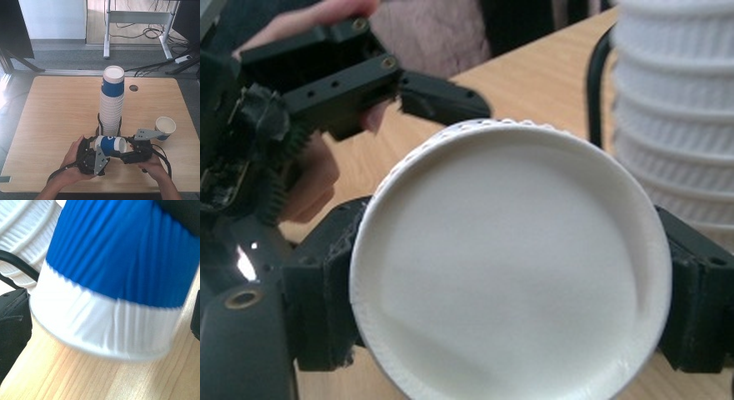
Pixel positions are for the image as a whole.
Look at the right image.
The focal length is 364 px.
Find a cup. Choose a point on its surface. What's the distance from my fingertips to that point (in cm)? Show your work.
Where the fingertips would meet: pixel (491, 227), depth ≈ 11.2 cm
Cup: pixel (511, 258), depth ≈ 7.1 cm
Ahead = object depth − fingertip depth = 7.1 − 11.2 = -4.1 cm
Right of the fingertips ≈ 0.1 cm
Down from the fingertips ≈ 0.3 cm
Distance = √(ahead² + right² + down²) = √((-4.1)² + 0.1² + 0.3²) = 4.1 cm
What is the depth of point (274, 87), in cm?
15.3
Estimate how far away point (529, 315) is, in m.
0.073
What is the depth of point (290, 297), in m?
0.068
